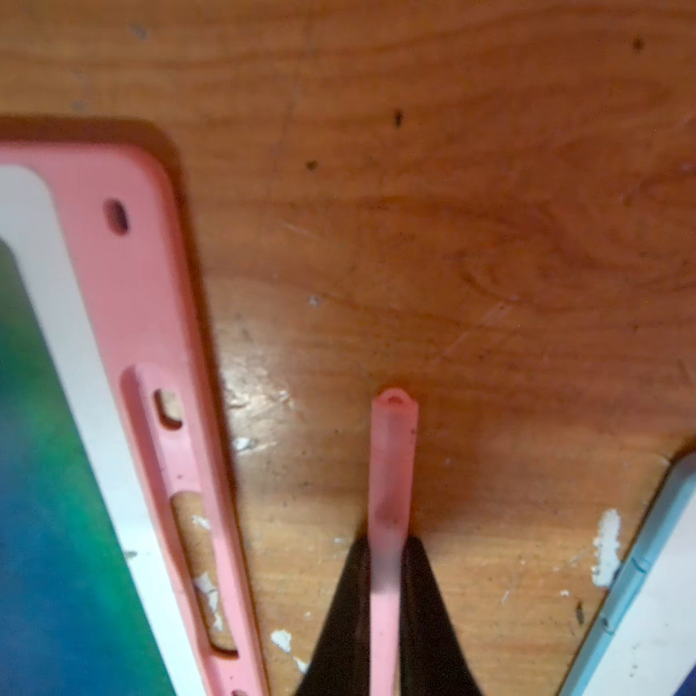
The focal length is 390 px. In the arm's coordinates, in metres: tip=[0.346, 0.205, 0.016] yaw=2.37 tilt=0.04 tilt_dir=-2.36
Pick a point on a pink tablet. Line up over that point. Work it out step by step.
Pink tablet: pixel (29, 428)
Going straight down, the gripper lands at: (392, 564)
Error right in the picture: about -0.071 m
Error up in the picture: about 0.040 m
Picture right, in the arm's axes = (cos(yaw), sin(yaw)) = (cos(2.37), sin(2.37)) = (-0.717, 0.697)
Picture up, in the arm's axes = (-sin(yaw), cos(yaw)) = (-0.697, -0.717)
Move = error right * picture right + error up * picture up = -0.071 * (-0.717, 0.697) + 0.040 * (-0.697, -0.717) = (0.023, -0.078) m
Target = tip + move = (0.346, 0.205) + (0.023, -0.078) = (0.369, 0.127) m
Length of the move = sqrt(0.023^2 + (-0.078)^2) = 0.081 m
Lined up before moving (within 0.02 m)? 0.081 >= 0.02, so no
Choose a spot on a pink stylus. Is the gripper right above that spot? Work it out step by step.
Pink stylus: pixel (393, 407)
Going straight down, the gripper lands at: (392, 564)
Error right in the picture: about 0.000 m
Error up in the picture: about 0.043 m
Picture right, in the arm's axes = (cos(yaw), sin(yaw)) = (cos(2.37), sin(2.37)) = (-0.717, 0.697)
Picture up, in the arm's axes = (-sin(yaw), cos(yaw)) = (-0.697, -0.717)
Move = error right * picture right + error up * picture up = 0.000 * (-0.717, 0.697) + 0.043 * (-0.697, -0.717) = (-0.030, -0.031) m
Target = tip + move = (0.346, 0.205) + (-0.030, -0.031) = (0.316, 0.174) m
Length of the move = sqrt((-0.030)^2 + (-0.031)^2) = 0.043 m
Lined up (within 0.02 m)? 0.043 >= 0.02, so no
